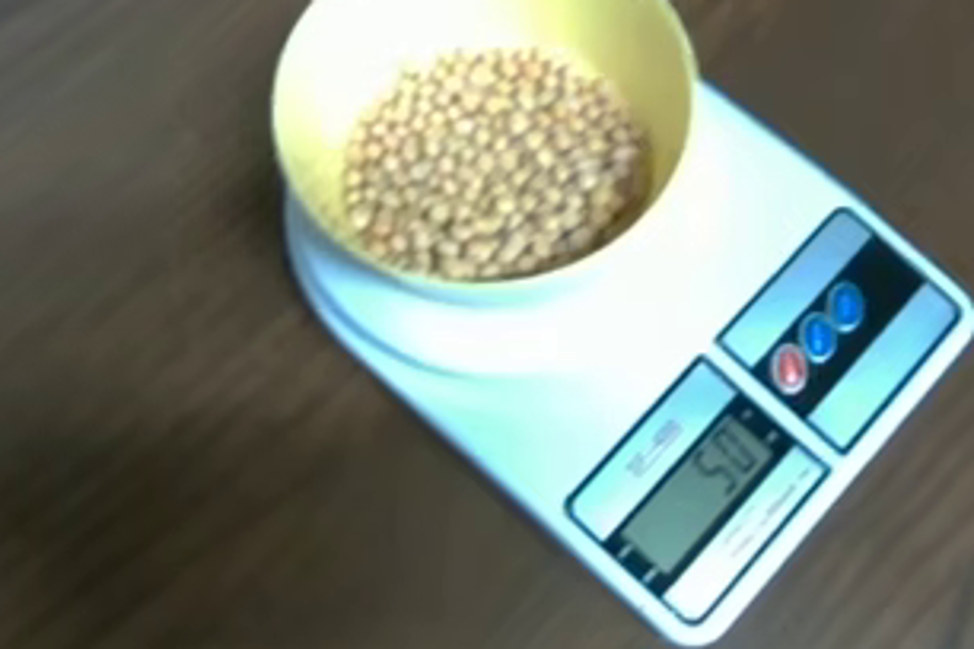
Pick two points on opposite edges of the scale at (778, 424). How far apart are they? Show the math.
Actual span ≈ 15.1 cm
Edge pixels: (467, 457), (759, 124)
Span in pixels = √((759 - 467)² + (457 - 124)²) = 443 px
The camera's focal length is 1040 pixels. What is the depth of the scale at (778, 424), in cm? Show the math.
Depth = focal length · actual span / span in pixels = 1040 · 15.1 / 443 = 35.4 cm
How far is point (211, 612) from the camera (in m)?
0.325
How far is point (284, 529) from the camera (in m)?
0.333
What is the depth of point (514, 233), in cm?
30.8
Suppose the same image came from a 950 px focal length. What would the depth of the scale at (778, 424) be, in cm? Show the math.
Depth = focal length · actual span / span in pixels = 950 · 15.1 / 443 = 32.4 cm
